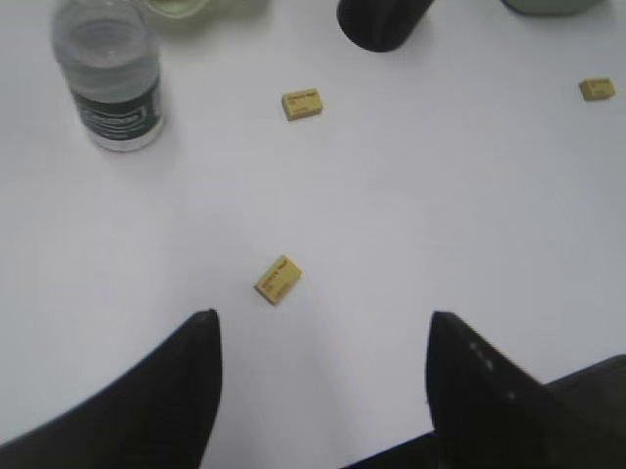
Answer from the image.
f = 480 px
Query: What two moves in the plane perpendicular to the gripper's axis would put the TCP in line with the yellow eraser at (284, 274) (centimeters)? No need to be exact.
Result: 2 centimeters to the left; 8 centimeters down
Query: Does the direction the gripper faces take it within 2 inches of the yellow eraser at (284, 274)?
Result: no
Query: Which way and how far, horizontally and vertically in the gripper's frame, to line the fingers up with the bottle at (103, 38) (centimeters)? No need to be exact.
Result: 12 centimeters to the left; 7 centimeters up
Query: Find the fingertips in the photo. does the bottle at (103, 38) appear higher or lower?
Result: higher
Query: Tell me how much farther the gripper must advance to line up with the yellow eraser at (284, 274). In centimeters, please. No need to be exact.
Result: 19 centimeters
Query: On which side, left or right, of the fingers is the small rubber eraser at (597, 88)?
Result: right
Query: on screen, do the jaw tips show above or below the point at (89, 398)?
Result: above
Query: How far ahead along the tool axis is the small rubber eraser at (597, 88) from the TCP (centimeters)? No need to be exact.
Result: 36 centimeters
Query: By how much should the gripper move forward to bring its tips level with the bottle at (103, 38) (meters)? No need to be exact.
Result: 0.18 meters
